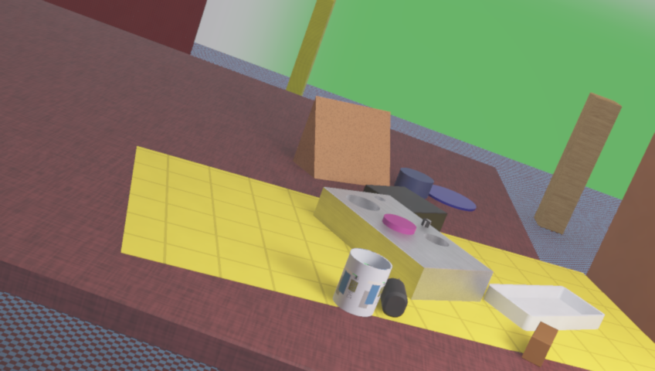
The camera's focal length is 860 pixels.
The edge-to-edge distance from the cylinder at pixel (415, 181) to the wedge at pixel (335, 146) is 1.9 centimeters.
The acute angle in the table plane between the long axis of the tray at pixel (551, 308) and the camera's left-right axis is 36 deg.
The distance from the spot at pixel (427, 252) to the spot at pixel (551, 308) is 20.2 centimeters.
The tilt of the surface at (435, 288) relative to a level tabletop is 90 deg.
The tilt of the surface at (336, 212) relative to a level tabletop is 90 deg.
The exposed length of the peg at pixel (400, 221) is 0.7 centimeters.
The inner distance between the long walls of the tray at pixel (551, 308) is 6.7 centimeters.
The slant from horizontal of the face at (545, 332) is 0 deg.
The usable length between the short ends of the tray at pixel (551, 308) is 14.7 centimeters.
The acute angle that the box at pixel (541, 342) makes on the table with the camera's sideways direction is 66 deg.
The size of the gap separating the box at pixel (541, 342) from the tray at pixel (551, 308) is 2.9 centimeters.
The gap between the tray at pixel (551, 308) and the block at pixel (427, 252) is 1.1 centimeters.
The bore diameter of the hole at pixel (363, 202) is 4.5 centimeters.
